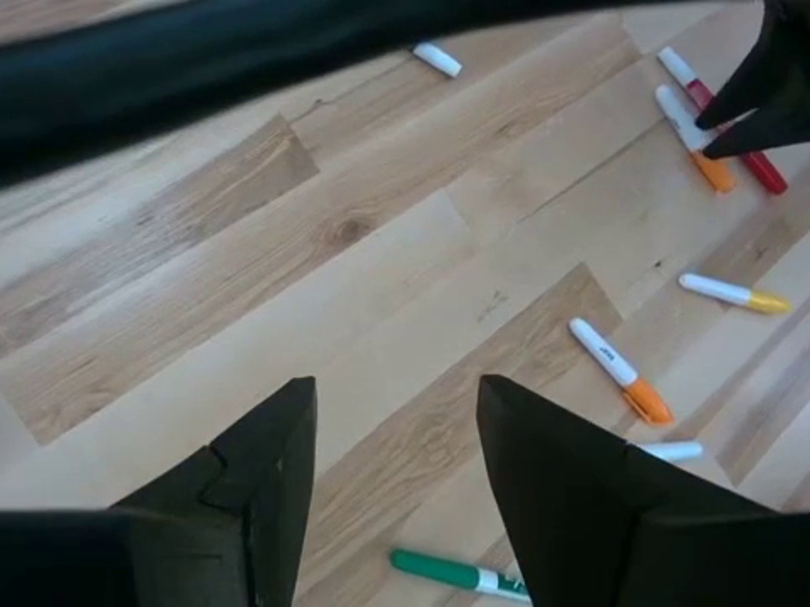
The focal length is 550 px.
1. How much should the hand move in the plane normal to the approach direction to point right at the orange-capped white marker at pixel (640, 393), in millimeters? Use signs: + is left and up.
[-162, -104]
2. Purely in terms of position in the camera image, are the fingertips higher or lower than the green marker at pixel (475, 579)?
higher
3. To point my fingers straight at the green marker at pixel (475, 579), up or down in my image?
down
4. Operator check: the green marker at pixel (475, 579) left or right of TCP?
right
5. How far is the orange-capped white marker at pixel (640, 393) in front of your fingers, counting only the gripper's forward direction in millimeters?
193
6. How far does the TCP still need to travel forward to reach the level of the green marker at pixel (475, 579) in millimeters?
119
